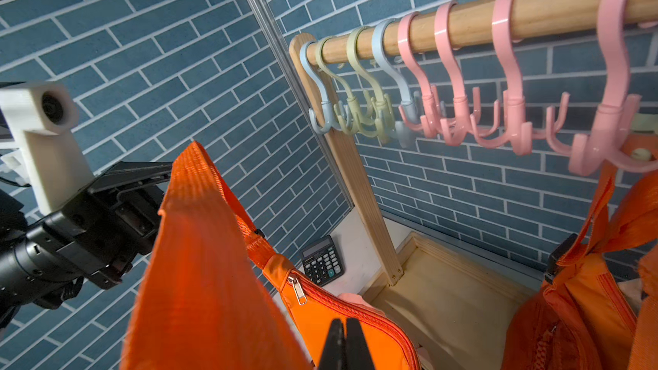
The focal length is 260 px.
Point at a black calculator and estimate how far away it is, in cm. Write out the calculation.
Position in the image: (321, 258)
Endpoints: (312, 242), (330, 281)
Apparent size = √((330 - 312)² + (281 - 242)²) = 43 px
Real size ≈ 13.7 cm
Depth = focal length × real size / apparent size = 260 × 13.7 / 43 = 82.8 cm
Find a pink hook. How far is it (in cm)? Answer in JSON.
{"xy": [454, 135], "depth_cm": 25.5}
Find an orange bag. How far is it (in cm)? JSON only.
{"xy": [582, 351], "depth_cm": 34.9}
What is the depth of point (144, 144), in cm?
59.0
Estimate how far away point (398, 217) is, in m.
0.869
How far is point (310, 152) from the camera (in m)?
0.879
